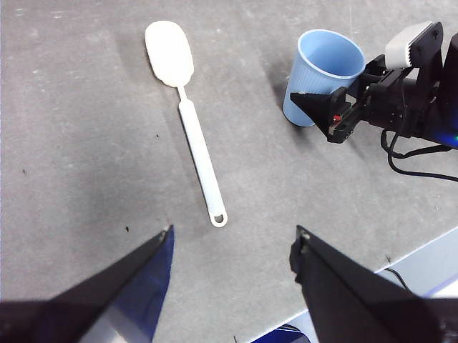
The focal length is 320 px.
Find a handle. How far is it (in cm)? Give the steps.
Position in the image: (202, 162)
Edges: (184, 98), (221, 226)
Apparent span = √((221 - 184)² + (226 - 98)²) = 133 px
Actual span ≈ 16.9 cm
Distance = focal length × actual span / apparent span = 320 × 16.9 / 133 = 40.7 cm
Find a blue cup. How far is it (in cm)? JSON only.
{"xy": [330, 62], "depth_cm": 42.0}
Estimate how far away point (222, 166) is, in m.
0.408
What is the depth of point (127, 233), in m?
0.343
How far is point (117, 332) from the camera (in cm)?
8.3
